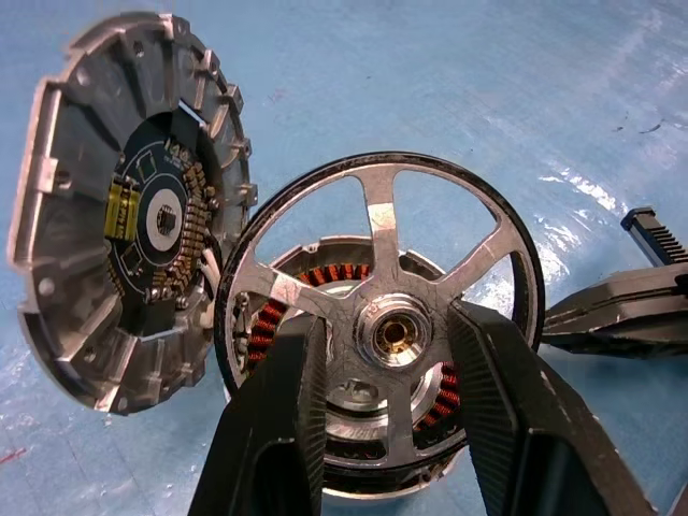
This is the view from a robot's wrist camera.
Q: i need the depth for point [304, 405]
A: Maybe 2.7in.
Q: I need to know: is point [428, 344] over 1.9in from the camera? Return a boolean.
A: true
Q: Please identify which of point [621, 291] and point [583, 32] is nearest the camera.
A: point [621, 291]
Q: What's the z-distance of point [632, 325] from the camera?
A: It's roughly 6.1in from the lens.
Q: Find the distance between point [583, 32] and point [135, 426].
A: Approximately 18.9in.
Q: What's the camera's distance to point [135, 426]?
A: Somewhere near 6.2in.
Q: Depth of point [16, 420] from the viewer?
A: Depth: 6.1in.
